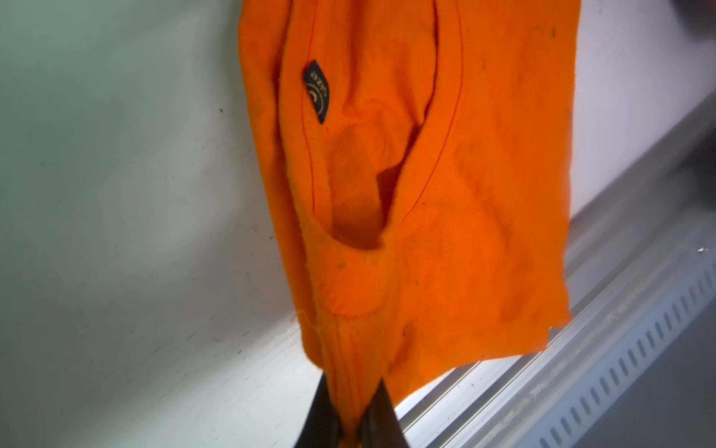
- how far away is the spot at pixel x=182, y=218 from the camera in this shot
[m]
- The depth is 0.129 m.
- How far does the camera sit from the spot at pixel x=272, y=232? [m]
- I'd estimate 0.139 m.
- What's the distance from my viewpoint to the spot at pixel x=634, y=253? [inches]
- Close to 7.9 in.
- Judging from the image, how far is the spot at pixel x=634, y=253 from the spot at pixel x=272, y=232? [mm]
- 277 mm
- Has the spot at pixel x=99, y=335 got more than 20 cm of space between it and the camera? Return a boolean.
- false
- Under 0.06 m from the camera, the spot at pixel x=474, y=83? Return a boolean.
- false
